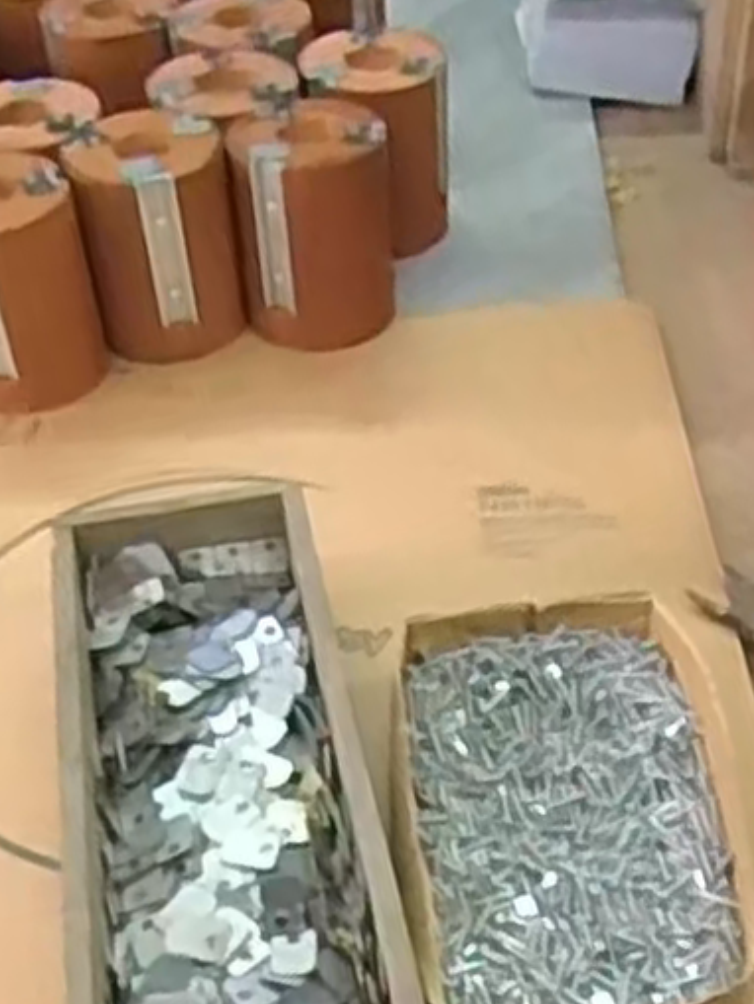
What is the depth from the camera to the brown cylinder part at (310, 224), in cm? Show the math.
Opposite edges: (301, 99), (328, 351)
Real size parallel to the image plane ≈ 12.9 cm
Apparent size = sqrt((328 - 301)^2 + (351 - 99)^2) = 253 px
Focal length ≈ 1410 px
Depth = focal length * real size / apparent size = 1410 * 12.9 / 253 = 71.9 cm
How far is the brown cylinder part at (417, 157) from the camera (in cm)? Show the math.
Opposite edges: (326, 34), (438, 243)
Real size parallel to the image plane ≈ 13.0 cm
Apparent size = sqrt((438 - 326)^2 + (243 - 34)^2) = 237 px
Depth = focal length * real size / apparent size = 1410 * 13.0 / 237 = 77.3 cm
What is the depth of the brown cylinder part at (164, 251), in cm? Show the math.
Opposite edges: (129, 111), (191, 360)
Real size parallel to the image plane ≈ 13.1 cm
Apparent size = sqrt((191 - 129)^2 + (360 - 111)^2) = 257 px
Depth = focal length * real size / apparent size = 1410 * 13.1 / 257 = 71.9 cm
